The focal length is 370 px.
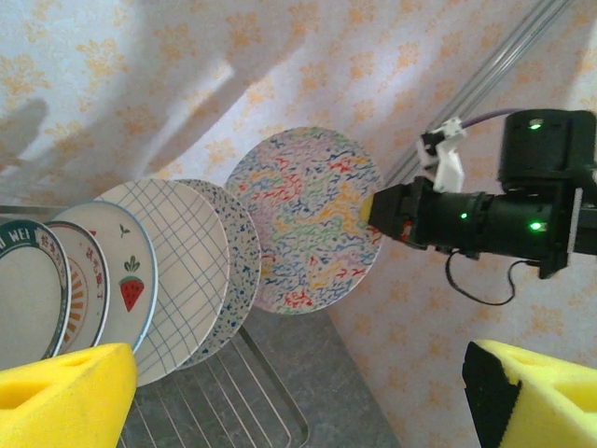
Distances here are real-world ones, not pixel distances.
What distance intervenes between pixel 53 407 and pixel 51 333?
32.2 centimetres

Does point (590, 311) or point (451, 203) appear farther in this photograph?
point (590, 311)

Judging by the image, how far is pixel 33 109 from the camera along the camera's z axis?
0.463 metres

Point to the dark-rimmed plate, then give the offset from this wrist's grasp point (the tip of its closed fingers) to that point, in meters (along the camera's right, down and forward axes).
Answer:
(23, 290), offset (-0.268, 0.030, 0.265)

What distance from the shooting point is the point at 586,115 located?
29.0 centimetres

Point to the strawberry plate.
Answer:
(113, 281)

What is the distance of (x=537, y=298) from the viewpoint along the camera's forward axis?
64.1 centimetres

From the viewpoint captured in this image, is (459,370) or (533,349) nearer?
(533,349)

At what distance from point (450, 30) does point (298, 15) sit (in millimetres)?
306

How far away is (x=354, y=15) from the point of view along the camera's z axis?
0.557 meters

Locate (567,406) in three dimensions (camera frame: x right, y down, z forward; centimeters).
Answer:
(4.6, 3.0, 6.1)

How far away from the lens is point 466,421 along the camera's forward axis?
2.238 ft

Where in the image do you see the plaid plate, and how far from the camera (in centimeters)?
(182, 271), 43.1 centimeters

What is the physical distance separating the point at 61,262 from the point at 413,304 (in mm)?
676

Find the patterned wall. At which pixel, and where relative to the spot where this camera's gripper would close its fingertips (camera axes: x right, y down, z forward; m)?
(141,56), offset (-0.200, -0.254, 0.381)

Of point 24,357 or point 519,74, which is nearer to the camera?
point 24,357

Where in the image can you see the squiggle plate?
(308, 219)

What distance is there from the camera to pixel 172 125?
1.832 ft

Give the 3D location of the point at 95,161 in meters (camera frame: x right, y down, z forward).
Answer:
(-0.297, -0.096, 0.545)

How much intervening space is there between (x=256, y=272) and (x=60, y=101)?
1.106 feet

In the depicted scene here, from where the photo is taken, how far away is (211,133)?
0.596 meters

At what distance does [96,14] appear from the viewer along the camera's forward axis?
42.3 cm

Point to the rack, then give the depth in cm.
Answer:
(234, 393), 55.6 cm
